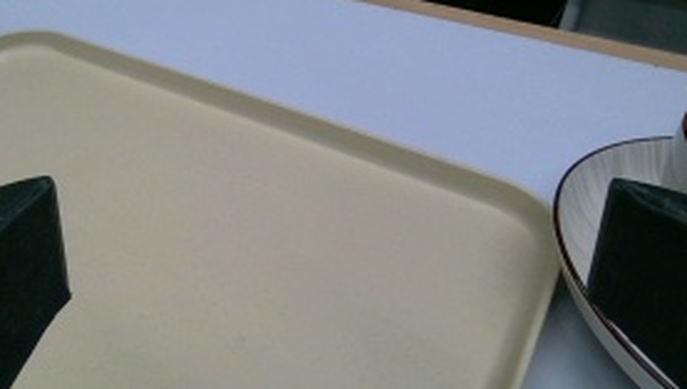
Estimate the distance between the camera and point (460, 135). Use metres. Reply in plain English. -> The depth is 0.316 meters.
How distant is point (150, 18) from point (460, 135)? Use metres. Reply in plain English. -> Straight line: 0.270 meters.
What depth does the camera see point (164, 298) at? Use metres. Reply in plain English. -> 0.200 meters from the camera.
How much distance separates the camera from point (628, 385)? Use metres. Reply in plain English. -> The depth is 0.195 meters.
Next, the distance between point (628, 385) and point (212, 75). Use metres. Reply in plain English. -> Around 0.279 meters.
